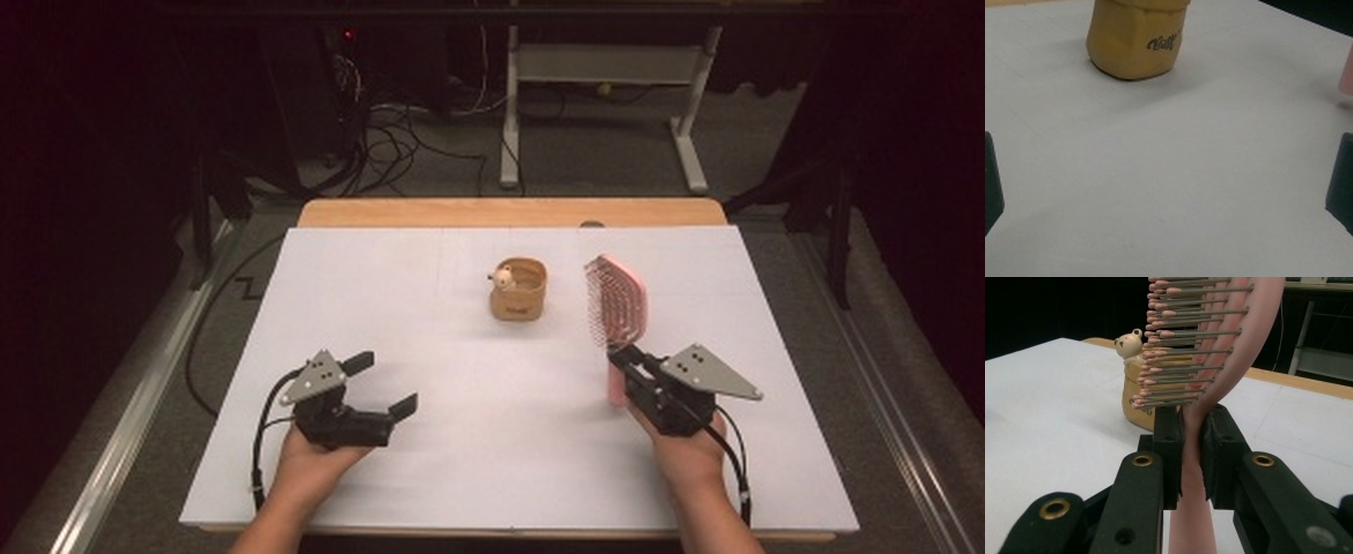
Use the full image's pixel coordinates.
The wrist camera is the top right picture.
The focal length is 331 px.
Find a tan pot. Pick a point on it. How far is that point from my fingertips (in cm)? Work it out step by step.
Where the fingertips would meet: at (1162, 150), depth ≈ 10.8 cm
Tan pot: at (1140, 27), depth ≈ 25.4 cm
Ahead = object depth - fingertip depth = 25.4 - 10.8 = 14.6 cm
Right of the fingertips ≈ -1.0 cm
Down from the fingertips ≈ -10.1 cm
Straight-line distance = √(ahead² + right² + down²) = √(14.6² + (-1.0)² + (-10.1)²) = 17.8 cm
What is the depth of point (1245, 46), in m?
0.401
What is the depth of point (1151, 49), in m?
0.269
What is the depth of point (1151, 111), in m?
0.254
